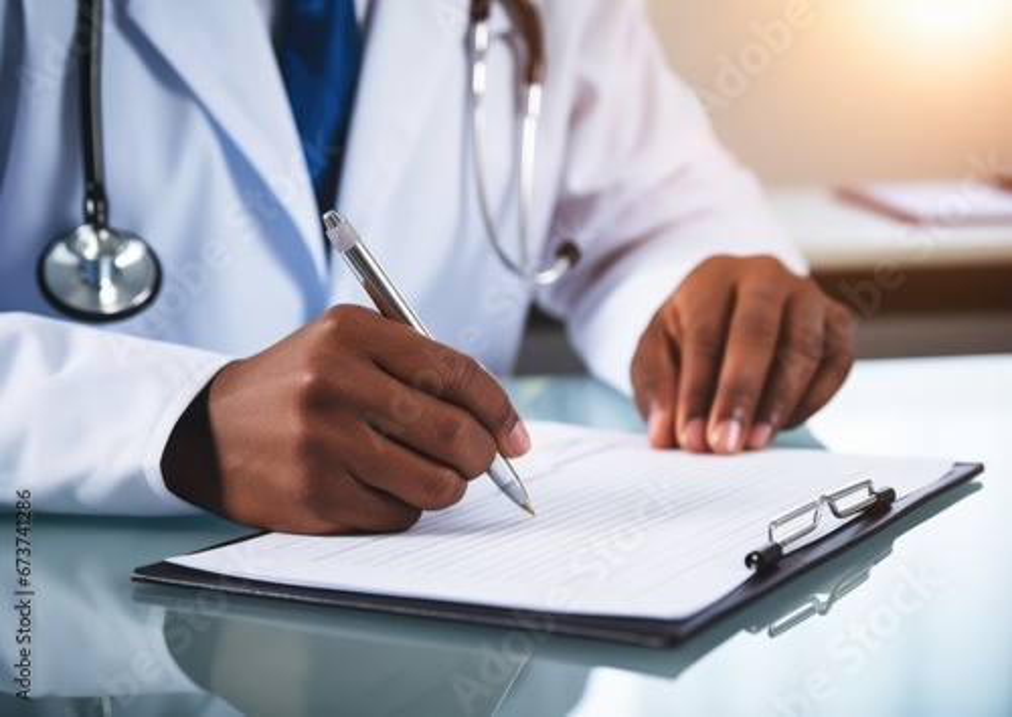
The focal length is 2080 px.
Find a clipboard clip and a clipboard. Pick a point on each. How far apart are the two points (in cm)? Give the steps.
Clipboard clip: pixel (812, 519), depth ≈ 74.7 cm
Clipboard: pixel (589, 622), depth ≈ 64.9 cm
Difference in the image plane ≈ 8.7 cm
Depth difference = 74.7 - 64.9 = 9.8 cm
Total distance = √(difference in the image plane² + depth difference²) = √(8.7² + 9.8²) = 13.1 cm
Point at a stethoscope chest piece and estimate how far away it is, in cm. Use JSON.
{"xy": [100, 274], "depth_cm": 93.4}
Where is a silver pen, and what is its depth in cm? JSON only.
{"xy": [405, 316], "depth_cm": 78.3}
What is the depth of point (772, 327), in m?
0.94
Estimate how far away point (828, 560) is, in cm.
72.4
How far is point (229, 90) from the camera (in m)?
0.99
